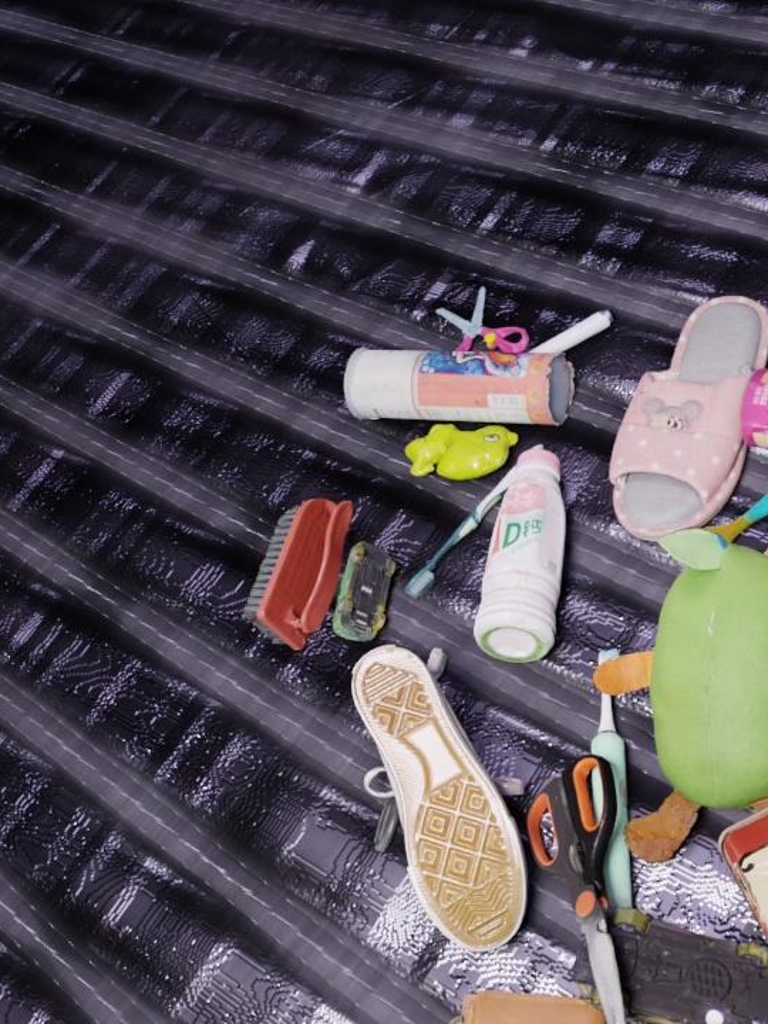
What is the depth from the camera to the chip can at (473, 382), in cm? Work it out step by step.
Edges: (343, 382), (574, 389)
Real size across the view: about 22.2 cm
Size in pixels = sqrt((574 - 343)^2 + (389 - 382)^2) = 231 px
Focal length: about 1310 px
Depth = focal length * real size / size in pixels = 1310 * 22.2 / 231 = 125.9 cm
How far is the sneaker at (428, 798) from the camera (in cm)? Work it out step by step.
Edges: (366, 653), (505, 943)
Real size across the view: about 24.9 cm
Size in pixels = sqrt((505 - 366)^2 + (943 - 653)^2) = 322 px
Depth = focal length * real size / size in pixels = 1310 * 24.9 / 322 = 101.3 cm
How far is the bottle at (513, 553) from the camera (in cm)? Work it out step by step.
Edges: (540, 447), (509, 662)
Real size across the view: about 18.8 cm
Size in pixels = sqrt((540 - 509)^2 + (662 - 447)^2) = 217 px
Depth = focal length * real size / size in pixels = 1310 * 18.8 / 217 = 113.5 cm
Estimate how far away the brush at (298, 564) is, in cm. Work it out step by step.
Edges: (329, 499), (273, 642)
Real size across the view: about 14.0 cm
Size in pixels = sqrt((329 - 273)^2 + (642 - 499)^2) = 154 px
Depth = focal length * real size / size in pixels = 1310 * 14.0 / 154 = 119.1 cm
